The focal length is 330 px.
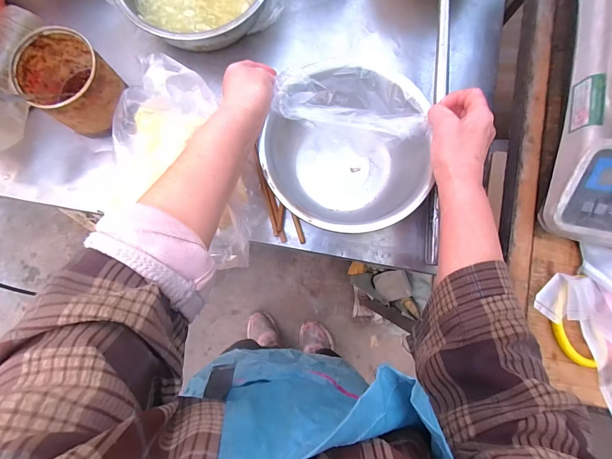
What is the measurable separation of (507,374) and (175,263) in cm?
27.6

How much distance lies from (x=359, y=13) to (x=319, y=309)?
93.2 cm

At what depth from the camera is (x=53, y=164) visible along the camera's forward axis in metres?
0.467

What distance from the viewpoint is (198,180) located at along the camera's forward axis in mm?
294

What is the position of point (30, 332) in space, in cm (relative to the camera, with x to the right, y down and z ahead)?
(-16.3, 6.1, 19.6)

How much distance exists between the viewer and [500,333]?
288 millimetres

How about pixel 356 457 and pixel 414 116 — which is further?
pixel 414 116

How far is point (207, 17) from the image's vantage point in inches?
18.43

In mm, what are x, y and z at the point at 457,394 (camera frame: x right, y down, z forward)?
(128, 140, 282)

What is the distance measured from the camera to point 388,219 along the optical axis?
0.376 metres

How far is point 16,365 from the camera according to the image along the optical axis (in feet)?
0.596

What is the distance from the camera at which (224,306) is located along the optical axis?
3.889 feet

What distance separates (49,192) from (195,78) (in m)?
0.289

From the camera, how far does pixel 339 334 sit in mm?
1179

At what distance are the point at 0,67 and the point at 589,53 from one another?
684mm

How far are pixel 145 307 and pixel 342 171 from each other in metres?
0.321

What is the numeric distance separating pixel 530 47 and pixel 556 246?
25.0 cm

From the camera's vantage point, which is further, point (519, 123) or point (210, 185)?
point (519, 123)

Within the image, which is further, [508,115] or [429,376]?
[508,115]

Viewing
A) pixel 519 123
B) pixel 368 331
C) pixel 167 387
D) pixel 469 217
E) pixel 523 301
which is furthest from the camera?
pixel 368 331

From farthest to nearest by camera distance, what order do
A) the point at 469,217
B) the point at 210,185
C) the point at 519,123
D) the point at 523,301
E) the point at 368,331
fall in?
1. the point at 368,331
2. the point at 519,123
3. the point at 523,301
4. the point at 469,217
5. the point at 210,185

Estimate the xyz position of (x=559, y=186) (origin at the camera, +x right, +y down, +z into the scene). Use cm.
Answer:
(26.5, -4.5, 34.7)

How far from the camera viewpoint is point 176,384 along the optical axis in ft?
0.760
